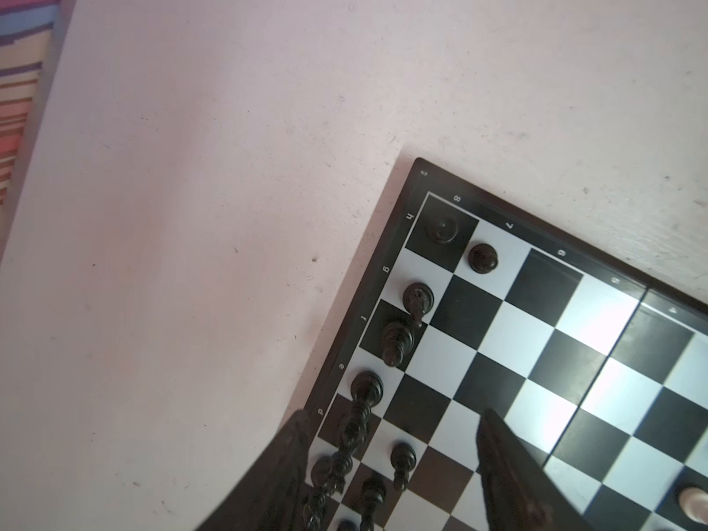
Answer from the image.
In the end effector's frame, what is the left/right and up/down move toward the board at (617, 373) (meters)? Right 0.128 m, down 0.039 m
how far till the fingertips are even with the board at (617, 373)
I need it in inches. 2.3 in
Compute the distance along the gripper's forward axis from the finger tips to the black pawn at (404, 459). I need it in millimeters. 48 mm
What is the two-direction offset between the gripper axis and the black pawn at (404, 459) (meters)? Right 0.010 m, down 0.093 m
